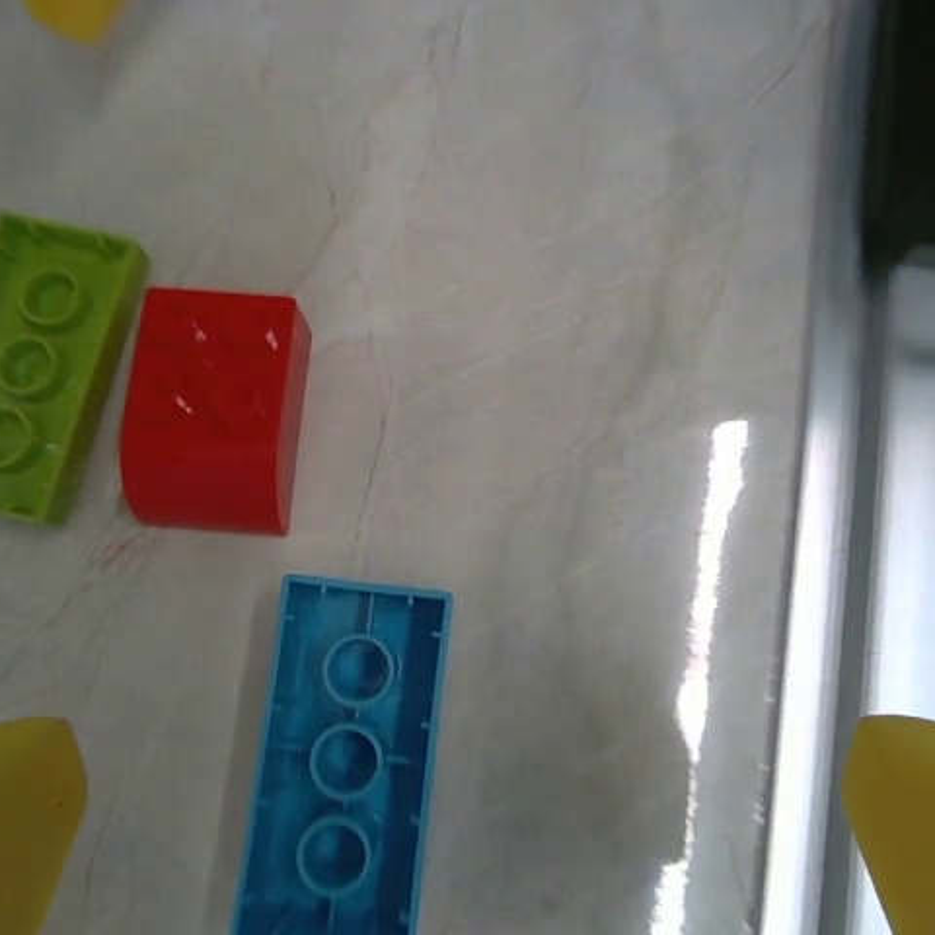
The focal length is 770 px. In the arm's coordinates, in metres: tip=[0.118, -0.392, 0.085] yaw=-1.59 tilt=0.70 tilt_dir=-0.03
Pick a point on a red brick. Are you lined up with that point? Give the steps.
Red brick: at (215, 411)
Going straight down, the gripper lands at: (458, 717)
Offset right in the picture ≈ -0.047 m
Offset up in the picture ≈ 0.060 m
Picture right, in the arm's axes = (cos(yaw), sin(yaw)) = (cos(-1.59), sin(-1.59)) = (-0.019, -1.000)
Picture up, in the arm's axes = (-sin(yaw), cos(yaw)) = (1.000, -0.019)
Move = offset right × picture right + offset up × picture up = -0.047 × (-0.019, -1.000) + 0.060 × (1.000, -0.019) = (0.061, 0.046) m
Goal = tip + move = (0.118, -0.392) + (0.061, 0.046) = (0.179, -0.346) m
Distance to move = √(0.061² + 0.046²) = 0.076 m
Lined up (within 0.02 m)? 0.076 ≥ 0.02, so no
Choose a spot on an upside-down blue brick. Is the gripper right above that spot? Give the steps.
Upside-down blue brick: at (343, 760)
Going straight down, the gripper lands at: (458, 717)
Offset right in the picture ≈ -0.021 m
Offset up in the picture ≈ -0.005 m
Picture right, in the arm's axes = (cos(yaw), sin(yaw)) = (cos(-1.59), sin(-1.59)) = (-0.019, -1.000)
Picture up, in the arm's axes = (-sin(yaw), cos(yaw)) = (1.000, -0.019)
Move = offset right × picture right + offset up × picture up = -0.021 × (-0.019, -1.000) + (-0.005) × (1.000, -0.019) = (-0.005, 0.021) m
Goal = tip + move = (0.118, -0.392) + (-0.005, 0.021) = (0.113, -0.371) m
Distance to move = √((-0.005)² + 0.021²) = 0.022 m
Lined up (within 0.02 m)? 0.022 ≥ 0.02, so no
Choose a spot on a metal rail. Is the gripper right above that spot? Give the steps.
Metal rail: at (934, 585)
Going straight down, the gripper lands at: (458, 717)
Offset right in the picture ≈ 0.105 m
Offset up in the picture ≈ 0.026 m
Picture right, in the arm's axes = (cos(yaw), sin(yaw)) = (cos(-1.59), sin(-1.59)) = (-0.019, -1.000)
Picture up, in the arm's axes = (-sin(yaw), cos(yaw)) = (1.000, -0.019)
Move = offset right × picture right + offset up × picture up = 0.105 × (-0.019, -1.000) + 0.026 × (1.000, -0.019) = (0.024, -0.105) m
Goal = tip + move = (0.118, -0.392) + (0.024, -0.105) = (0.142, -0.497) m
Distance to move = √(0.024² + (-0.105)²) = 0.108 m
Lined up (within 0.02 m)? 0.108 ≥ 0.02, so no
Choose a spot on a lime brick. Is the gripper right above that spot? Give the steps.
Lime brick: at (22, 371)
Going straight down, the gripper lands at: (458, 717)
Offset right in the picture ≈ -0.092 m
Offset up in the picture ≈ 0.073 m
Picture right, in the arm's axes = (cos(yaw), sin(yaw)) = (cos(-1.59), sin(-1.59)) = (-0.019, -1.000)
Picture up, in the arm's axes = (-sin(yaw), cos(yaw)) = (1.000, -0.019)
Move = offset right × picture right + offset up × picture up = -0.092 × (-0.019, -1.000) + 0.073 × (1.000, -0.019) = (0.075, 0.091) m
Goal = tip + move = (0.118, -0.392) + (0.075, 0.091) = (0.193, -0.301) m
Distance to move = √(0.075² + 0.091²) = 0.118 m
Lined up (within 0.02 m)? 0.118 ≥ 0.02, so no
